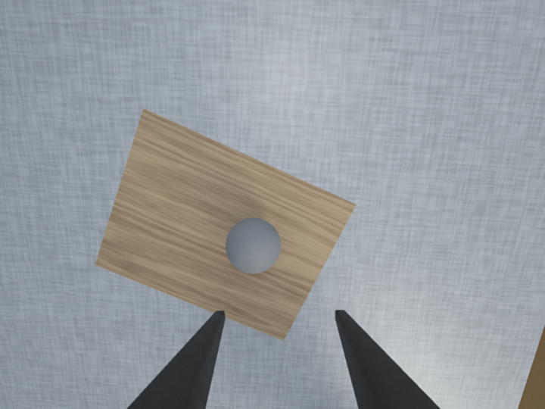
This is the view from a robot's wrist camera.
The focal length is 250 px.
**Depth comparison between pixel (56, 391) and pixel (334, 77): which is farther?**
pixel (56, 391)

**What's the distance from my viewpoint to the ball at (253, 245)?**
It's 26.5 cm away.

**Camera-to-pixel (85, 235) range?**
Estimated at 33.7 cm.

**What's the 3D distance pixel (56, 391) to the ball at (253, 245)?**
Straight line: 43.5 cm.

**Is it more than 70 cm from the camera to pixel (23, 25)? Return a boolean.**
False

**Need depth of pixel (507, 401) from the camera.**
It's roughly 37.9 cm from the lens.

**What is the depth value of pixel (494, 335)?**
35.5 cm.

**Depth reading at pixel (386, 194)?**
It's roughly 31.5 cm from the lens.

